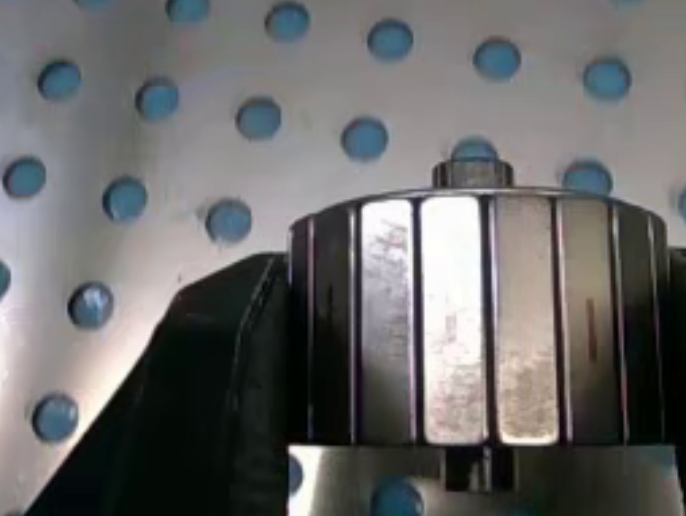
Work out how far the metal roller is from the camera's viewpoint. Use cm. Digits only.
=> 8.9
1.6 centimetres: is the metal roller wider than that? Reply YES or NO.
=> YES
